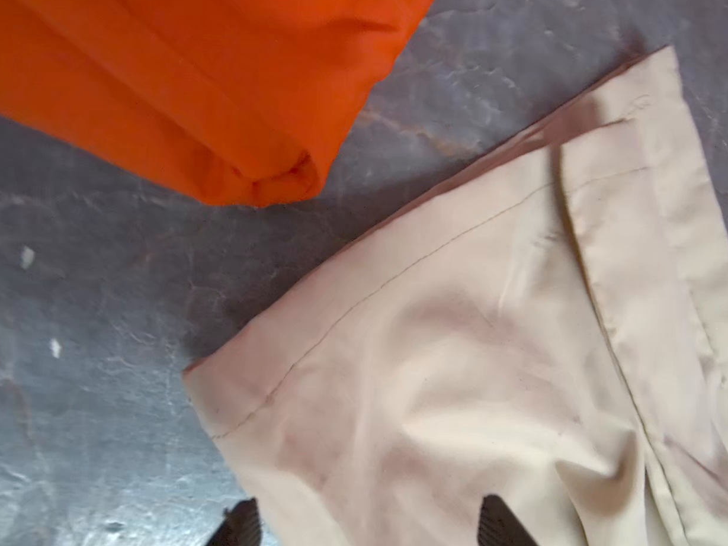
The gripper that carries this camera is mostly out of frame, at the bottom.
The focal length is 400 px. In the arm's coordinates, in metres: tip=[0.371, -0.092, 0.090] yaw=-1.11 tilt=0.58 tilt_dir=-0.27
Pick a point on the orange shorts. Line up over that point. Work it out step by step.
Orange shorts: at (143, 51)
Where the gripper would land: (288, 415)
Gap right in the image ≈ -0.047 m
Gap up in the image ≈ 0.115 m
Image right, in the arm's axes = (cos(yaw), sin(yaw)) = (cos(-1.11), sin(-1.11)) = (0.445, -0.896)
Image up, in the arm's axes = (-sin(yaw), cos(yaw)) = (0.896, 0.445)
Move = gap right * image right + gap up * image up = -0.047 * (0.445, -0.896) + 0.115 * (0.896, 0.445) = (0.082, 0.093) m
New position = tip + move = (0.371, -0.092) + (0.082, 0.093) = (0.453, 0.001) m
Distance to move = sqrt(0.082^2 + 0.093^2) = 0.124 m
Lined up before moving (within 0.02 m)? 0.124 >= 0.02, so no
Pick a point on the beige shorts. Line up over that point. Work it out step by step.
Beige shorts: at (481, 371)
Where the gripper would land: (288, 415)
Gap right in the image ≈ 0.087 m
Gap up in the image ≈ 0.013 m
Image right, in the arm's axes = (cos(yaw), sin(yaw)) = (cos(-1.11), sin(-1.11)) = (0.445, -0.896)
Image up, in the arm's axes = (-sin(yaw), cos(yaw)) = (0.896, 0.445)
Move = gap right * image right + gap up * image up = 0.087 * (0.445, -0.896) + 0.013 * (0.896, 0.445) = (0.050, -0.072) m
New position = tip + move = (0.371, -0.092) + (0.050, -0.072) = (0.421, -0.164) m
Distance to move = sqrt(0.050^2 + (-0.072)^2) = 0.088 m
Lined up before moving (within 0.02 m)? 0.088 >= 0.02, so no
